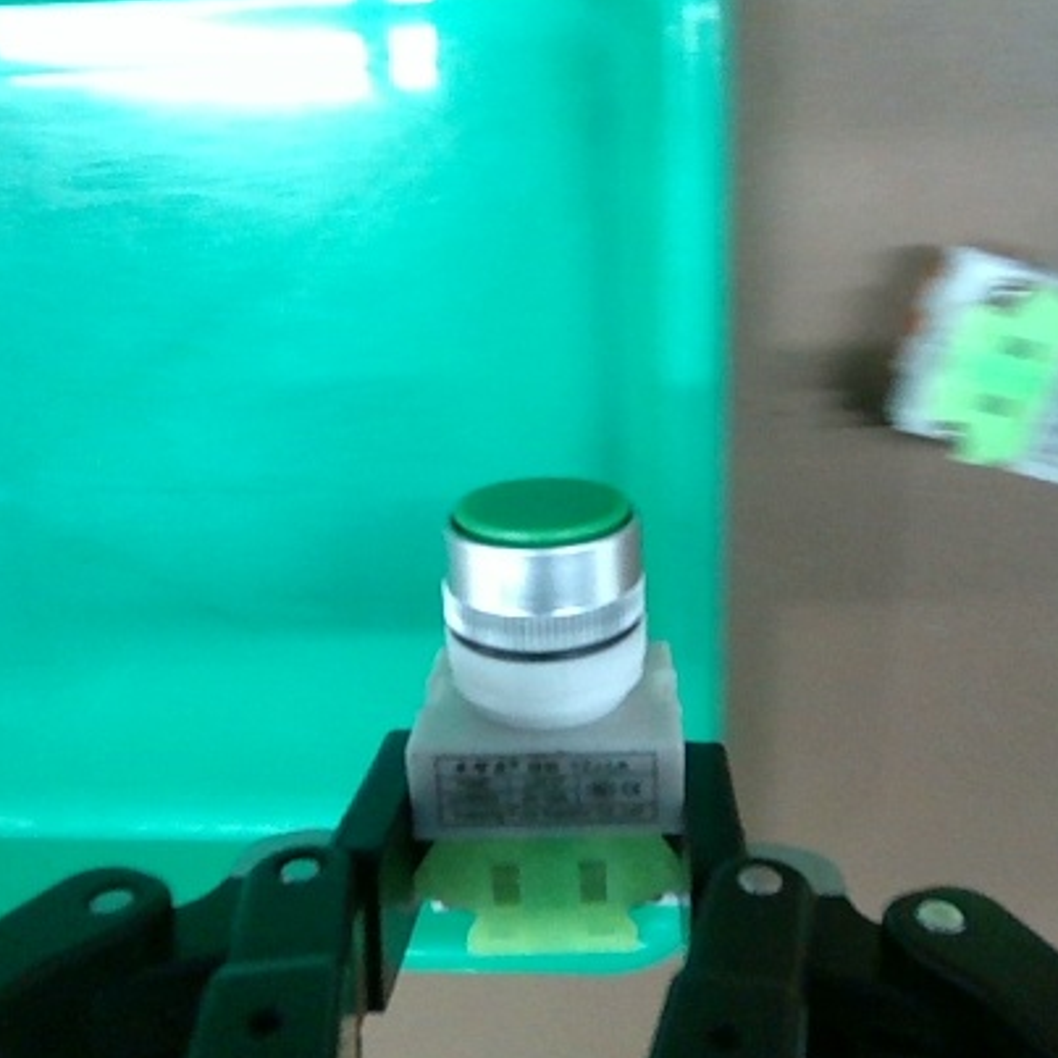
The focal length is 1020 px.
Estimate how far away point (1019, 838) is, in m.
0.270
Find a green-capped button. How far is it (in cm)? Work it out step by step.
Position in the image: (536, 510)
Endpoints: (452, 513), (631, 513)
Apparent span = 631 − 452 = 179 px
Actual span ≈ 2.4 cm
Distance = focal length × actual span ÷ apparent span = 1020 × 2.4 ÷ 179 = 13.7 cm
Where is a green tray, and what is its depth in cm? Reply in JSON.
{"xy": [245, 203], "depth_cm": 21.1}
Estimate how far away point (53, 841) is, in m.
0.279
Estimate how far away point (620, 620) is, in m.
0.132
